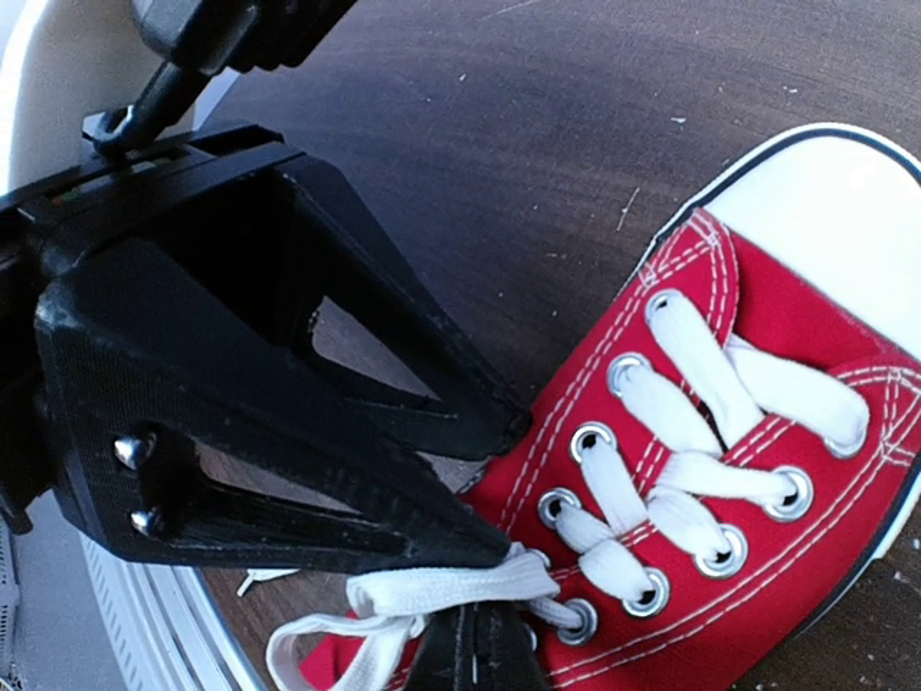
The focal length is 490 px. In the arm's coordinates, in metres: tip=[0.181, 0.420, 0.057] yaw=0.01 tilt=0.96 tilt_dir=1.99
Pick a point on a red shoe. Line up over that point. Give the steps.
Red shoe: pixel (711, 474)
Spot straight below the gripper: (476, 604)
Offset right in the image ≈ 0.049 m
Offset up in the image ≈ 0.022 m
Image right, in the arm's axes = (cos(yaw), sin(yaw)) = (cos(0.01), sin(0.01)) = (1.000, 0.010)
Image up, in the arm's axes = (-sin(yaw), cos(yaw)) = (-0.010, 1.000)
Move = offset right · image right + offset up · image up = 0.049 · (1.000, 0.010) + 0.022 · (-0.010, 1.000) = (0.049, 0.022) m
New position = tip + move = (0.181, 0.420) + (0.049, 0.022) = (0.230, 0.442) m
Distance to move = √(0.049² + 0.022²) = 0.054 m
Already lined up (within 0.02 m)? 0.054 ≥ 0.02, so no
